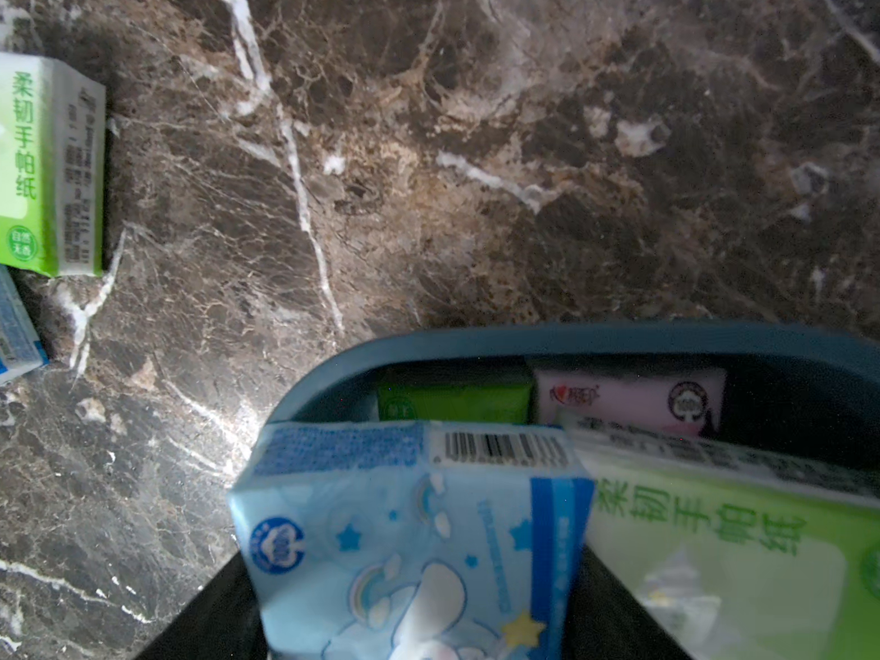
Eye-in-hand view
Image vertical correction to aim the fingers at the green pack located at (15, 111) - Up
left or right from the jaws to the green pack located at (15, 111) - Left
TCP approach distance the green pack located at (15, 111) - 3.4 inches
